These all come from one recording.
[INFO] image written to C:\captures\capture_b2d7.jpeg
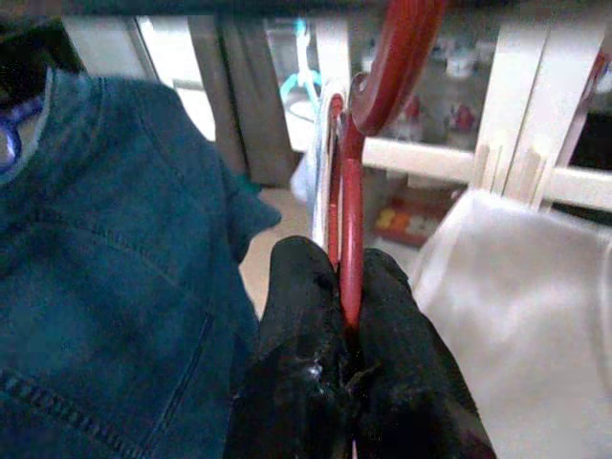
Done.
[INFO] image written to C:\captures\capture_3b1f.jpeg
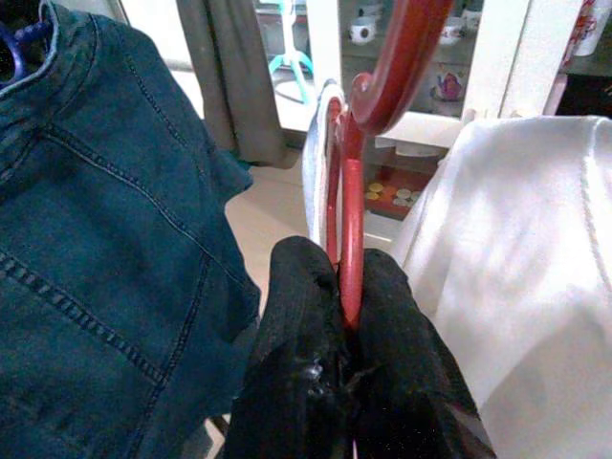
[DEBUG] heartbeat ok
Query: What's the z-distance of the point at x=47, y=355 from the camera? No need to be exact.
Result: Estimated at 23 centimeters.
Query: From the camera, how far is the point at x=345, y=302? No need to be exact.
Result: Maybe 7 centimeters.
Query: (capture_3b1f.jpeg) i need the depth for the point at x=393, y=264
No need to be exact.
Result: Roughly 8 centimeters.
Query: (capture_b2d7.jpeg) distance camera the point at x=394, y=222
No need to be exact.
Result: It's roughly 110 centimeters from the lens.
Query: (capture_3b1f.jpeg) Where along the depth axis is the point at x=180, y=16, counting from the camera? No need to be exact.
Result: It's roughly 114 centimeters from the lens.
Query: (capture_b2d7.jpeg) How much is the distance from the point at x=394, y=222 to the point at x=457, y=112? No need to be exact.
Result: Close to 45 centimeters.
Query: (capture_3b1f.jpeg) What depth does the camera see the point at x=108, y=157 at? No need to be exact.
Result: Somewhere near 28 centimeters.
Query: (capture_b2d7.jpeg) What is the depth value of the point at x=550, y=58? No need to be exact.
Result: 54 centimeters or so.
